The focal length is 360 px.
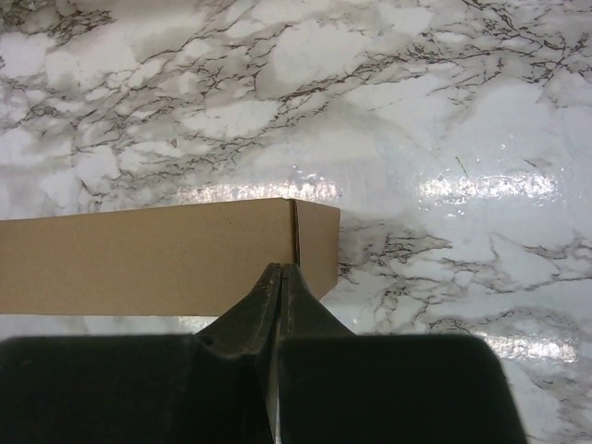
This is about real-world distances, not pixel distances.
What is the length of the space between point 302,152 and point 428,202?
0.089 m

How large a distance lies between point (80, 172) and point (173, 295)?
7.82 inches

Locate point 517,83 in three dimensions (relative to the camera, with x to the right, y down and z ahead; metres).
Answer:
(0.129, -0.082, 0.211)

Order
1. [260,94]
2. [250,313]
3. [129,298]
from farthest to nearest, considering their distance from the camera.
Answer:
[260,94] → [129,298] → [250,313]

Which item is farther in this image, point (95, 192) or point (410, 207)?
point (95, 192)

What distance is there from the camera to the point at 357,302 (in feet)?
0.774

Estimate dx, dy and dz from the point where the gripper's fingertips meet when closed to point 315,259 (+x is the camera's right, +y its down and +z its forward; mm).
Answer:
(15, -2, 36)

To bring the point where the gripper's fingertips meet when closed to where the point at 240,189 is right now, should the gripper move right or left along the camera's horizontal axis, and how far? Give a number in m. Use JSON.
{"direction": "left", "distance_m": 0.036}

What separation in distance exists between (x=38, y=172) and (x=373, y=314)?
0.303 meters

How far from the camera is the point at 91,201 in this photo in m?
0.296

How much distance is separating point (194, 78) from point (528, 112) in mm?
224

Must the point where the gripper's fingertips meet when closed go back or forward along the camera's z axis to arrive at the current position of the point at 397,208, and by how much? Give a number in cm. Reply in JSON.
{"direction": "forward", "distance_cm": 8.0}

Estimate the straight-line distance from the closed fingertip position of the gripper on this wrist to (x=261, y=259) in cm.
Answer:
1.2

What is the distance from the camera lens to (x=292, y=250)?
15.3cm

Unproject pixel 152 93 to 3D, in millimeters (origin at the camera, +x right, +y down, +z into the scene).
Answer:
(-114, -101, 280)

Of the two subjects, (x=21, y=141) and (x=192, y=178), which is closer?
(x=192, y=178)

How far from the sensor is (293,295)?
0.106m

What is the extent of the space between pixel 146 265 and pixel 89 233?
0.119 ft

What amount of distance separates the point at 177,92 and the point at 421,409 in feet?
0.948

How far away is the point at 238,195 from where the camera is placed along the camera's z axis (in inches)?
10.22

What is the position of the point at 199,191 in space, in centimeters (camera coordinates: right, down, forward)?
(-7.3, -2.4, 26.8)

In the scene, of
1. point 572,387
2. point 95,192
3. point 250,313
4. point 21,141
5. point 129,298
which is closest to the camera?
point 250,313

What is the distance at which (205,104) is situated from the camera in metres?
0.267

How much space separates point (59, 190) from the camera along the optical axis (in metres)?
0.306

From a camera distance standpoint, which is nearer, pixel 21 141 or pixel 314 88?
pixel 314 88

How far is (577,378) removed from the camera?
20.2 cm

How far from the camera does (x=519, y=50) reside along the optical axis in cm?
21.1
